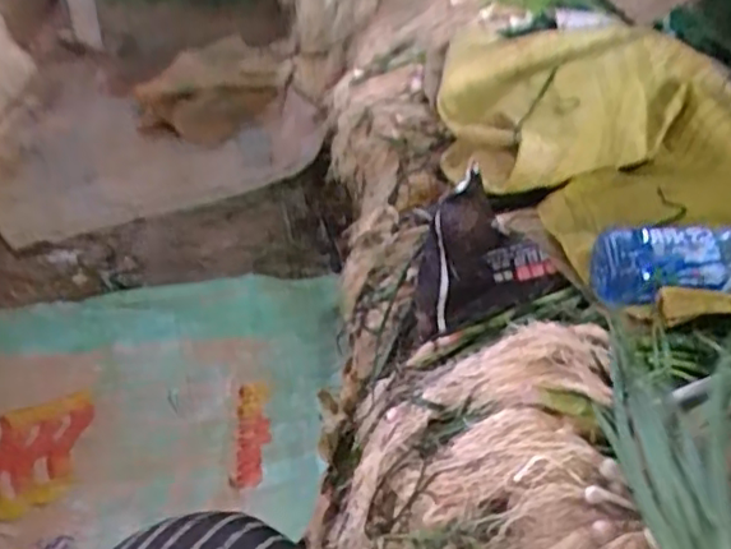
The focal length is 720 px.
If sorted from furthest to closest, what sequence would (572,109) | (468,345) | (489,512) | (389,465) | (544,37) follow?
(544,37) → (572,109) → (468,345) → (389,465) → (489,512)

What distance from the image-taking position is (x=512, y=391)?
628 mm

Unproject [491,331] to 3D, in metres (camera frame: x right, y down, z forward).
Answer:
(0.134, 0.060, 0.765)

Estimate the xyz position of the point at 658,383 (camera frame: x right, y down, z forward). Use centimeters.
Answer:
(23.8, 8.9, 58.5)

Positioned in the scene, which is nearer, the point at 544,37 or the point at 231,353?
the point at 544,37

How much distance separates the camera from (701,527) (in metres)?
0.391

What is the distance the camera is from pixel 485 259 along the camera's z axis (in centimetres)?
79.7

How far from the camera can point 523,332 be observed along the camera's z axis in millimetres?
654

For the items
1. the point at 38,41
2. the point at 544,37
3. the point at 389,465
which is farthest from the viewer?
the point at 38,41

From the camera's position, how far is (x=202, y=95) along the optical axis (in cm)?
180.9

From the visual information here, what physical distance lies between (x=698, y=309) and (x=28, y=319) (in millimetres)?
1036

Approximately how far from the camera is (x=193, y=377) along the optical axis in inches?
44.59

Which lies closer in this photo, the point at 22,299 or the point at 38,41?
the point at 22,299

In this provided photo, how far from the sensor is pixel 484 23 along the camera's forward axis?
1.019m

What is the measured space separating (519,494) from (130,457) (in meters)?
0.642

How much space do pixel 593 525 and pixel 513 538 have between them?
0.069m

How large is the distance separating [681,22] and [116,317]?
1.013 metres

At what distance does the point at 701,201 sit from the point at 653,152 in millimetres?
121

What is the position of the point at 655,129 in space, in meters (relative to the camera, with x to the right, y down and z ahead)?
(0.390, -0.195, 0.968)

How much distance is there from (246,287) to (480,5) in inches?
24.33

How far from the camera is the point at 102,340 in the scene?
47.97 inches

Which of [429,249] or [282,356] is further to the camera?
[282,356]

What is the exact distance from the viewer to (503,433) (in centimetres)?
60.3
